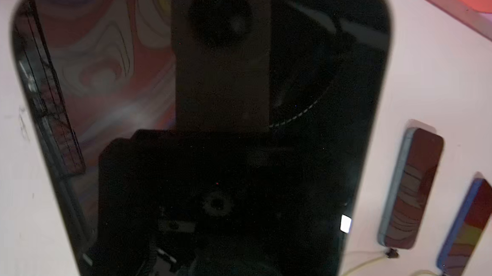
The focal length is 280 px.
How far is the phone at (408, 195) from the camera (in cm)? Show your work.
Real span ~ 14.7 cm
Opposite edges: (395, 247), (426, 130)
Span in the image = sqrt((426 - 395)**2 + (247 - 130)**2) = 121 px
Distance = focal length * real span / span in the image = 280 * 14.7 / 121 = 34.0 cm
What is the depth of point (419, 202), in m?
0.379
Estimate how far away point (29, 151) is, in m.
0.199
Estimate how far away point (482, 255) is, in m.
0.485
